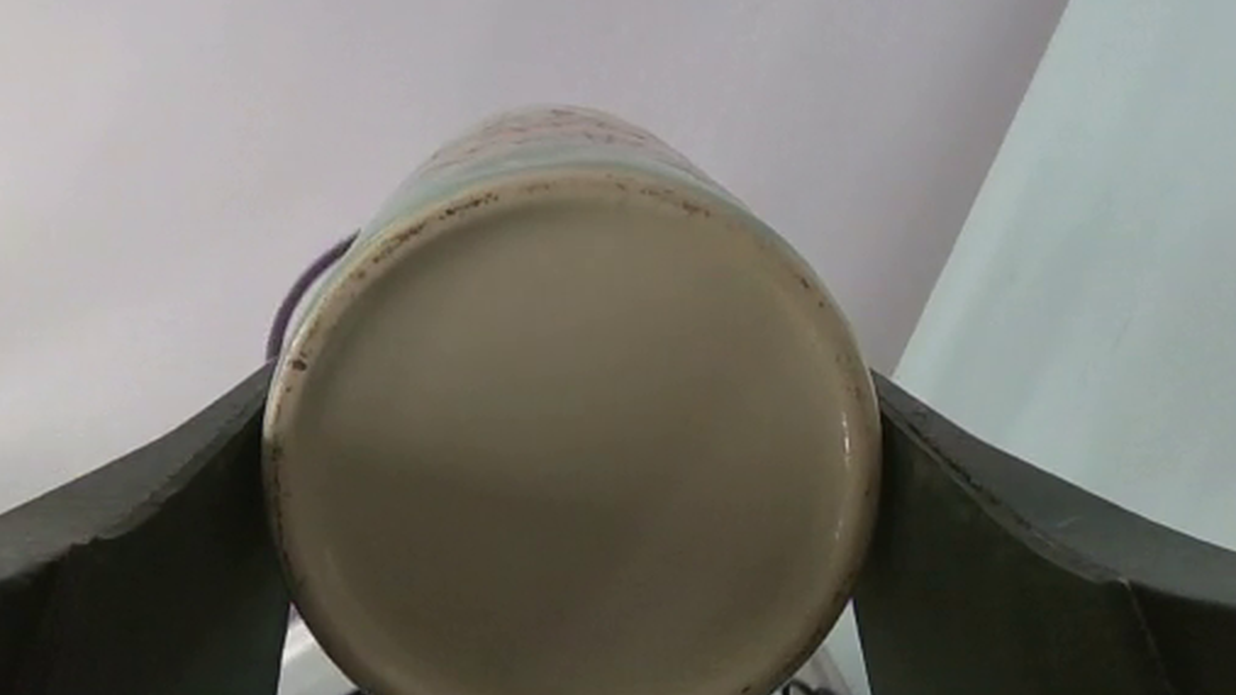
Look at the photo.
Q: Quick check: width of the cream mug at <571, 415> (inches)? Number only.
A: 2.9
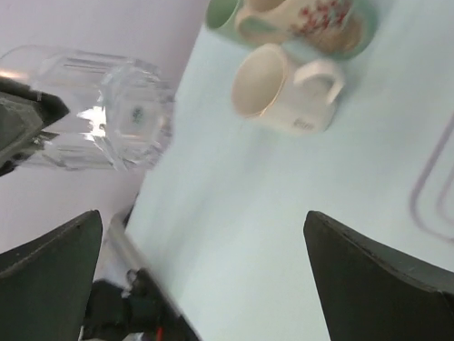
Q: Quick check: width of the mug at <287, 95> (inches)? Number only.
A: 2.9
